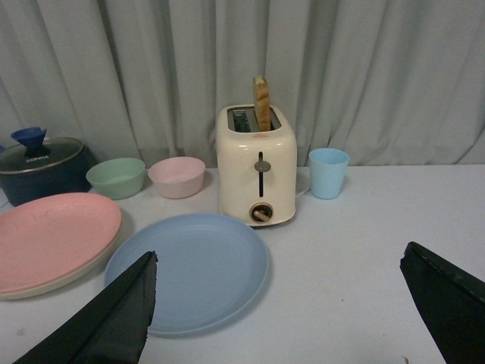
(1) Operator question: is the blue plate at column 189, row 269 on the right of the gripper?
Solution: no
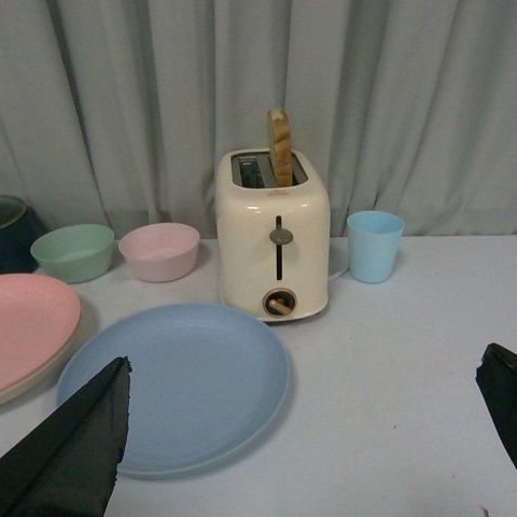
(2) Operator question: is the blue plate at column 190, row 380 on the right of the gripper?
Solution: no
